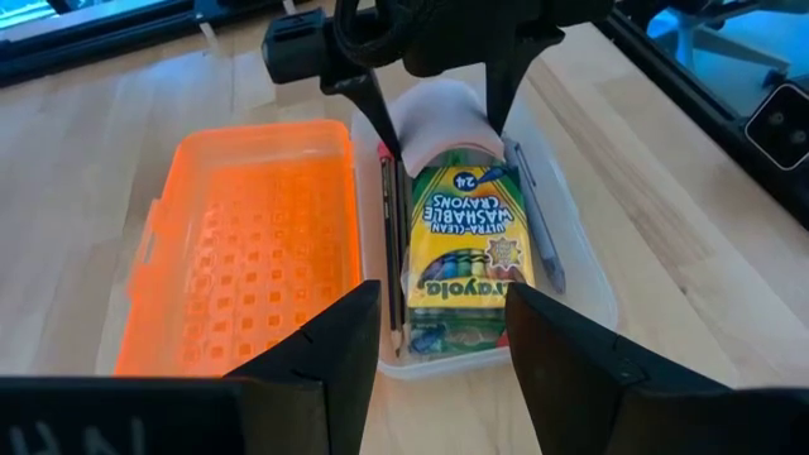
I need the distance between the fingertips and the yellow-green crayon box @ (470, 247).
A. 73 mm
B. 133 mm
=> B.
